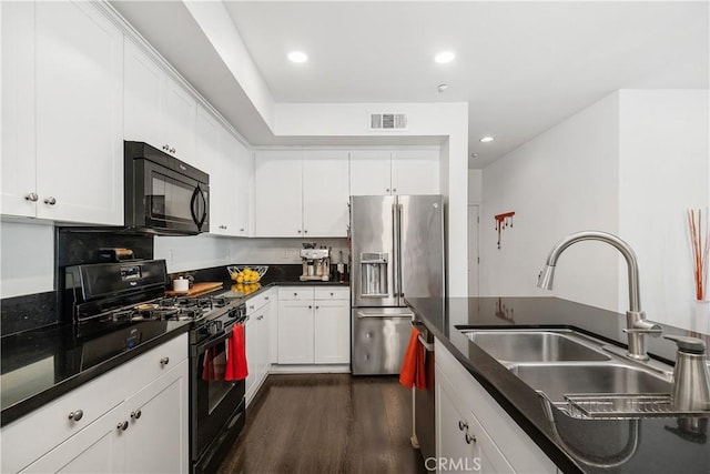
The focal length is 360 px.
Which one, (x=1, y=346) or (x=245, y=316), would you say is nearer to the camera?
(x=1, y=346)

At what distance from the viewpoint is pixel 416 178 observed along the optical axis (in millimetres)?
3914

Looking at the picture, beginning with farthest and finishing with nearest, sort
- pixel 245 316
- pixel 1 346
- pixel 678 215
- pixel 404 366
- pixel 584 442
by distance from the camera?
pixel 678 215, pixel 245 316, pixel 404 366, pixel 1 346, pixel 584 442

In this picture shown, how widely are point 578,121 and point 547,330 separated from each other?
3.07 m

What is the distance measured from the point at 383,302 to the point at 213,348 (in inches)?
74.1

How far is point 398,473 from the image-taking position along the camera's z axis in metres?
2.03

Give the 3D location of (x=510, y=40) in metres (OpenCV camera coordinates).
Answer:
(1.06, -1.34, 2.43)

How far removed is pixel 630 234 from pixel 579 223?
1.89 ft

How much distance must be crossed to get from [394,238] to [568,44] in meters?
2.01

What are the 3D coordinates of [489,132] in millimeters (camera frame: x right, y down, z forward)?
(1673, -1294, 4430)

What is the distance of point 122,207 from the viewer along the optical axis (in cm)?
175

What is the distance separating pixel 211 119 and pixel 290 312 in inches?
76.5

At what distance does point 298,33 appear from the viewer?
7.70ft

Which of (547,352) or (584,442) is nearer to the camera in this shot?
(584,442)

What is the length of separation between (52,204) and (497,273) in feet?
18.2

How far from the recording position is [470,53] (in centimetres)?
260

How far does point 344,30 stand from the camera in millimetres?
2312

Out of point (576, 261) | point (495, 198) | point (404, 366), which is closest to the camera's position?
point (404, 366)

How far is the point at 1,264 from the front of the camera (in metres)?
1.43

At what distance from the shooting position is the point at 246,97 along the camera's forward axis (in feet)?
8.50

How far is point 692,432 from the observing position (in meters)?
0.66

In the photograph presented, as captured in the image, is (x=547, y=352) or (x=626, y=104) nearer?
(x=547, y=352)

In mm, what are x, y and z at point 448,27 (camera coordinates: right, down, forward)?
(598, -1338, 2277)
